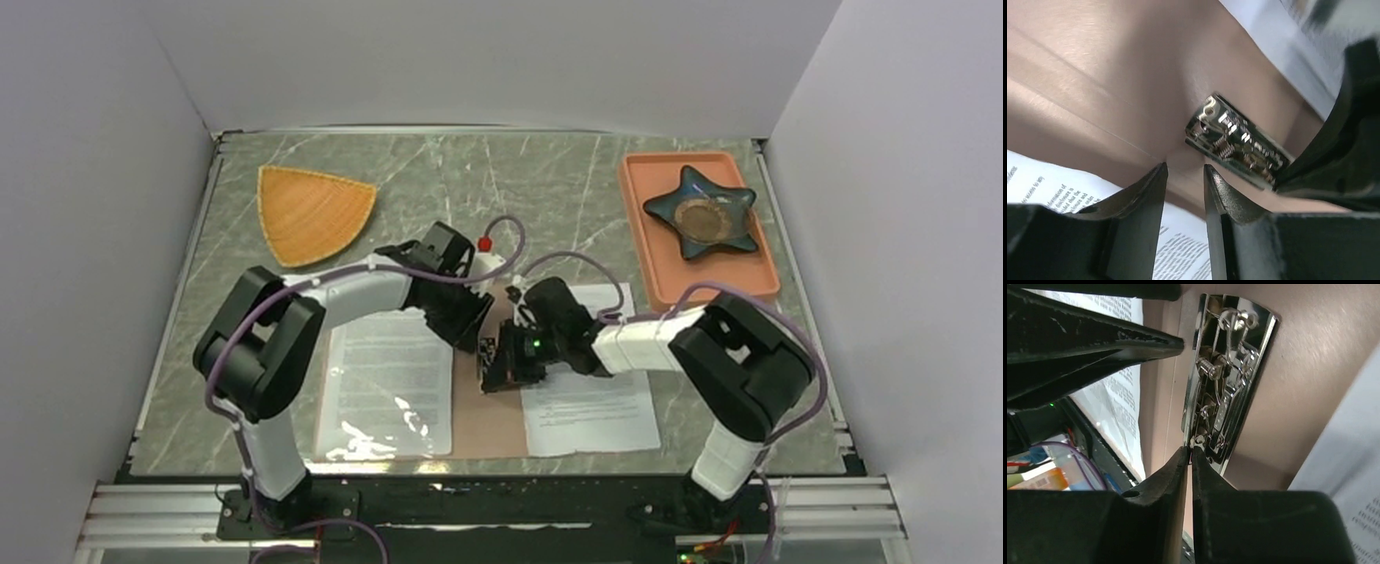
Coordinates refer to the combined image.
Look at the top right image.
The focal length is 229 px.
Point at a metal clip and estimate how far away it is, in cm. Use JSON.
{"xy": [1240, 143], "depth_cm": 15.6}
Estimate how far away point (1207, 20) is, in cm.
12.1
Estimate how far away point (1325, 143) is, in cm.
11.8
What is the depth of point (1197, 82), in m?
0.134
